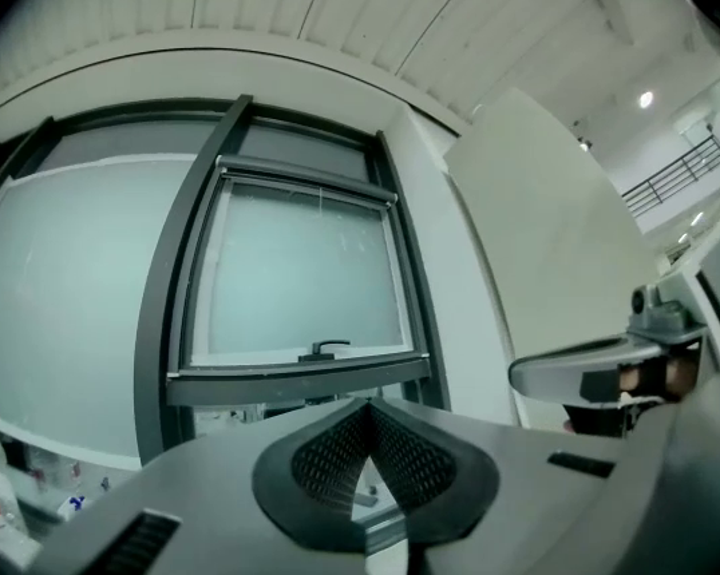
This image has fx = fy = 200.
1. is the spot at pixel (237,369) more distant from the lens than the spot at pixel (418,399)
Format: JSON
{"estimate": false}
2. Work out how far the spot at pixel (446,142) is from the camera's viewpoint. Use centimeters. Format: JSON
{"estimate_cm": 115.6}
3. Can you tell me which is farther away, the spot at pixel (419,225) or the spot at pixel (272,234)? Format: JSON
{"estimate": "spot at pixel (419,225)"}
